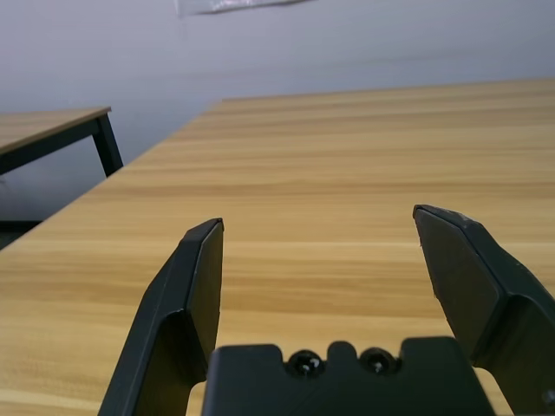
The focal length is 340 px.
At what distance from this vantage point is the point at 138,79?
116.9 cm

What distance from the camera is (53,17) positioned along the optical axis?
113.3 centimetres

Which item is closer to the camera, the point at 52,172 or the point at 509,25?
the point at 509,25

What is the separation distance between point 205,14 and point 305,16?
30.0 cm

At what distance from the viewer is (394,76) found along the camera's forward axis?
949 mm

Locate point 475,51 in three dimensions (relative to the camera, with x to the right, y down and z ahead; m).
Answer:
(0.508, -0.407, 0.877)

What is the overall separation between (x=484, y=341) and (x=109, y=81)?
137.8 centimetres

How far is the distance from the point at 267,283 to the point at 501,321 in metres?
0.189

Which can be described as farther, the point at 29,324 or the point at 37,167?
the point at 37,167

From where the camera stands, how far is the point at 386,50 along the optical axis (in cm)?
92.2

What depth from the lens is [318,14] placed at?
92.2 centimetres

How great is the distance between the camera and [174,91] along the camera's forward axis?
115.9cm

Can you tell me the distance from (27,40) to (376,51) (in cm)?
118.5

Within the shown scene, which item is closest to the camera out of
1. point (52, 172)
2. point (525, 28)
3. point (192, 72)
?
point (525, 28)

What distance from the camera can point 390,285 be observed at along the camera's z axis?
0.805 ft

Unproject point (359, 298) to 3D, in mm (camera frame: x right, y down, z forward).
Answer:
(56, 62, 237)

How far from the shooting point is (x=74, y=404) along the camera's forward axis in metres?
0.183

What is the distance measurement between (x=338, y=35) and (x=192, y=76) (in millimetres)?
484

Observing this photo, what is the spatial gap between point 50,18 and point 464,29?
1272 mm

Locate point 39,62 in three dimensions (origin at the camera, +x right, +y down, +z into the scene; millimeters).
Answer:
(-855, -527, 1220)

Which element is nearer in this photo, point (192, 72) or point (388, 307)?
point (388, 307)

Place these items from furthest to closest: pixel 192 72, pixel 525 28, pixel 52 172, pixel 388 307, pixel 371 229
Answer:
pixel 52 172 → pixel 192 72 → pixel 525 28 → pixel 371 229 → pixel 388 307

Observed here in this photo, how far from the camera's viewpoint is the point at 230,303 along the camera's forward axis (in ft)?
0.784
